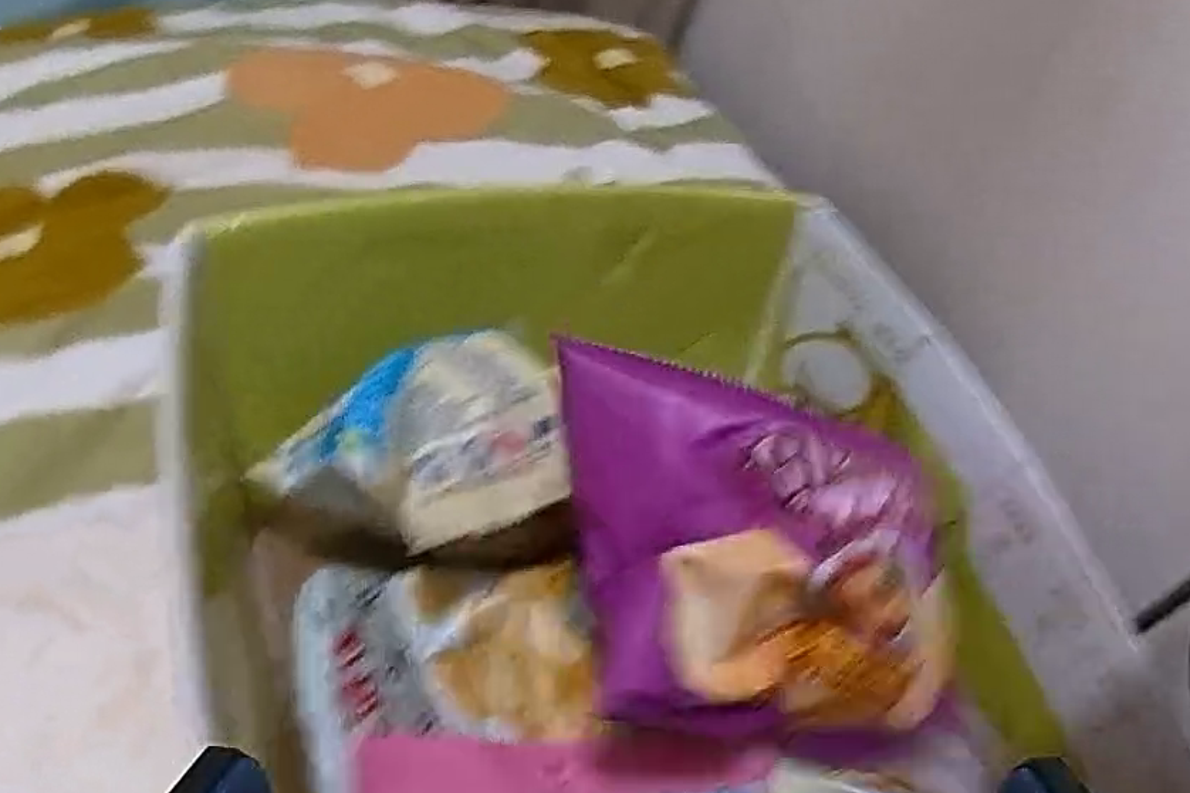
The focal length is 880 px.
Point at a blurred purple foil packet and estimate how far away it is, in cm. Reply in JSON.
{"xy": [722, 510], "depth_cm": 21.4}
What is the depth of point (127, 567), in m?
0.30
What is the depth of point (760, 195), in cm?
33.9
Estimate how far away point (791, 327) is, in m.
0.36
